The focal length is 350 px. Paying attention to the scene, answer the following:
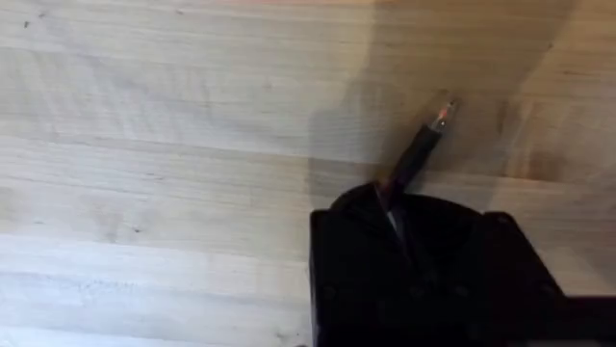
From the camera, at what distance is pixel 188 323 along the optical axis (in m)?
0.298

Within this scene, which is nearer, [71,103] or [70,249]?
[71,103]

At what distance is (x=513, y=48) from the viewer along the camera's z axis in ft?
0.499

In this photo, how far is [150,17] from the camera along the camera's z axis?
0.502 ft

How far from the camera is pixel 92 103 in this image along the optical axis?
0.587 ft

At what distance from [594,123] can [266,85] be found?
160 millimetres

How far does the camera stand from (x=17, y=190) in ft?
0.712

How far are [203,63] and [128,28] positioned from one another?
35 mm

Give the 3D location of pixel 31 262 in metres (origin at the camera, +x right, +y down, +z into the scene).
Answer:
(-0.202, 0.063, 0.259)

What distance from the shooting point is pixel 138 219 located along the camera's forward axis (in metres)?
0.226

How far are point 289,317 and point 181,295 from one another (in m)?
0.087

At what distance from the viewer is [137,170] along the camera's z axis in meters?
0.203

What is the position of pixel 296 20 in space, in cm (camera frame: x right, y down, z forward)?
(-0.4, -6.7, 15.0)

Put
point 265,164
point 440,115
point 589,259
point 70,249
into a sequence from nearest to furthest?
1. point 440,115
2. point 265,164
3. point 589,259
4. point 70,249

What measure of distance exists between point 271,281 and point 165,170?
114 mm

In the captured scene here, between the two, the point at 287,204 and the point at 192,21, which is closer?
the point at 192,21

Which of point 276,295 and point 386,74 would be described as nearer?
point 386,74

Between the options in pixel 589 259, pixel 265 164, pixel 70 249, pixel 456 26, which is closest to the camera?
pixel 456 26

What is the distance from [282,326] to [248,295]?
0.157ft

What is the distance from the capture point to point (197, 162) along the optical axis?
0.646 ft

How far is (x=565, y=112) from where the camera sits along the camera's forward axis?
168 mm

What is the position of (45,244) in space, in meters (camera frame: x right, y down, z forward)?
(-0.182, 0.047, 0.246)

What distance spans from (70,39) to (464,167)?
0.668 ft
